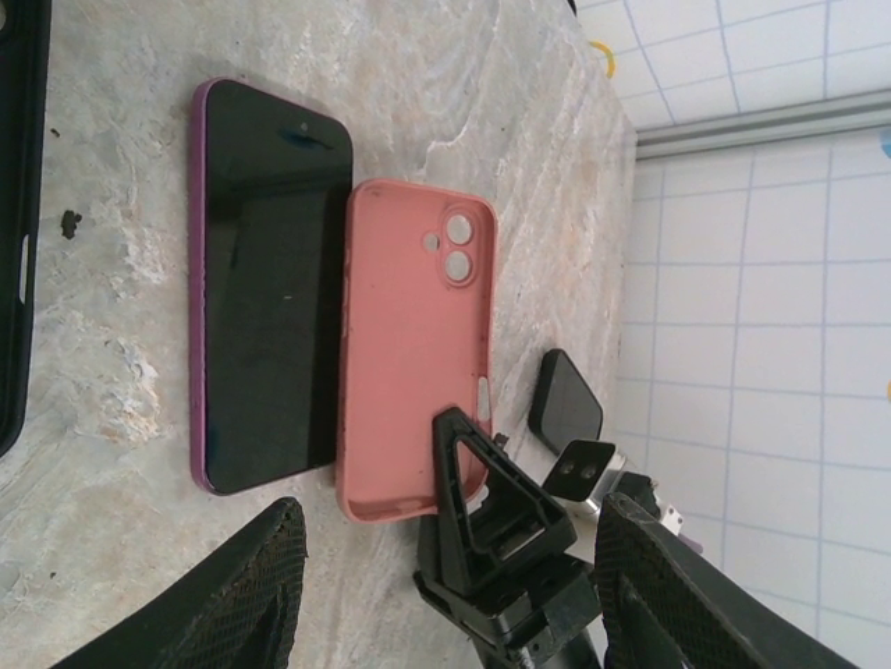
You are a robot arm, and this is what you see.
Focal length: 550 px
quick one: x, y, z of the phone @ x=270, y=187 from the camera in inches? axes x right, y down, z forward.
[-2.5, -2.2, 8.0]
